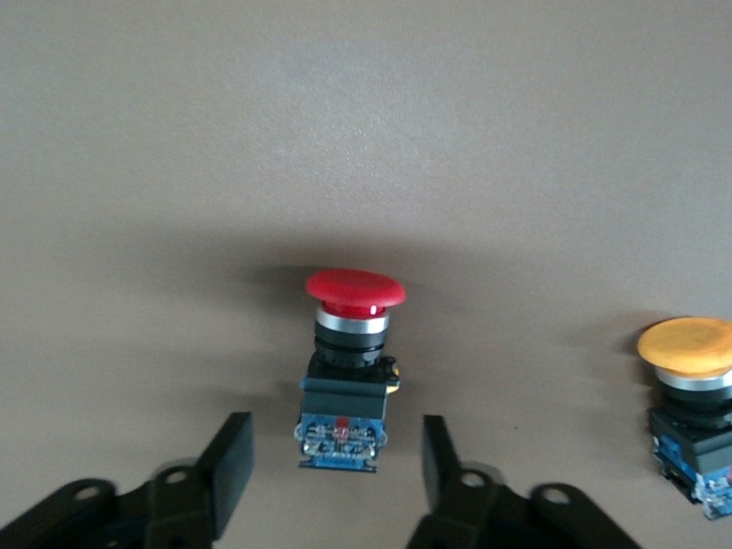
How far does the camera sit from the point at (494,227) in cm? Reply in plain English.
The photo places the point at (494,227) at a depth of 19.1 cm.
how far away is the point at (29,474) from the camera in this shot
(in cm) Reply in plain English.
The point at (29,474) has a depth from the camera of 20.7 cm.
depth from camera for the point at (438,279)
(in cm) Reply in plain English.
Looking through the camera, the point at (438,279) is about 19.5 cm away.
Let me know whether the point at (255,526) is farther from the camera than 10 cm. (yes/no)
yes
